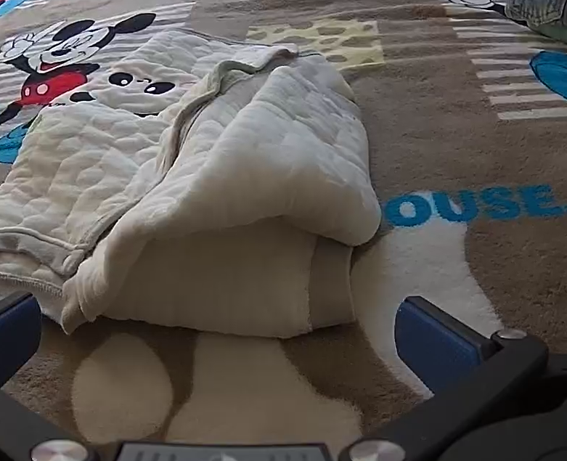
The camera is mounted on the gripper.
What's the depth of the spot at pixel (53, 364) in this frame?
27.1 centimeters from the camera.
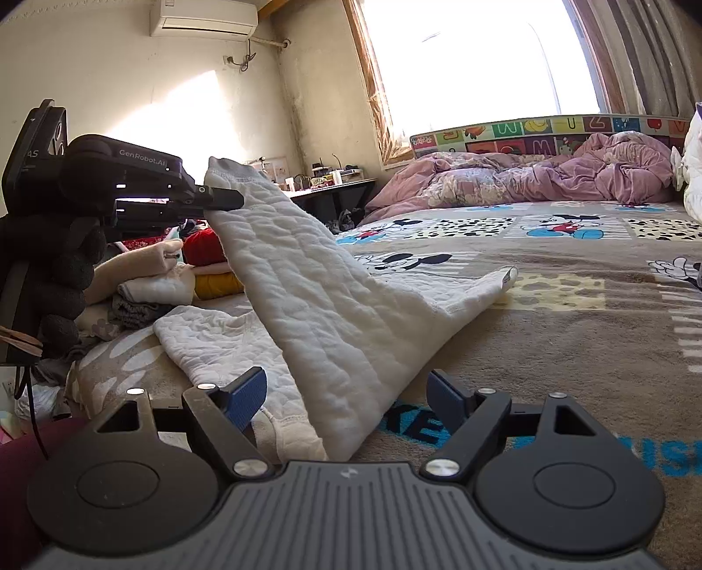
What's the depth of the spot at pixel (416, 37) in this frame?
149.5 centimeters from the camera.
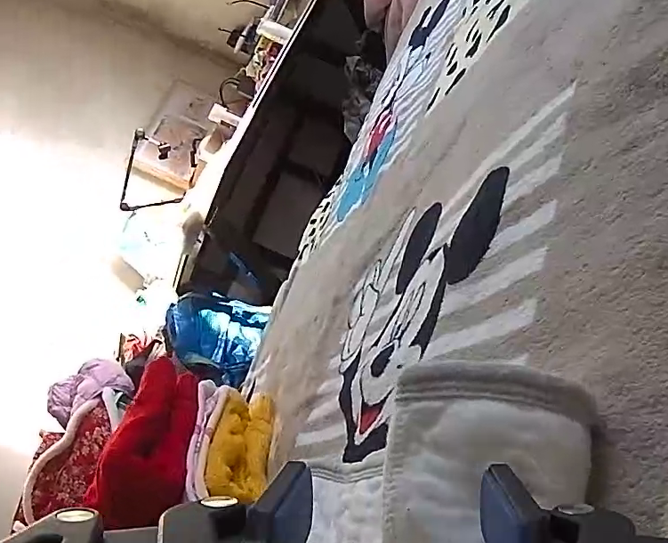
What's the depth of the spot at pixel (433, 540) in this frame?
15.5 centimeters from the camera.
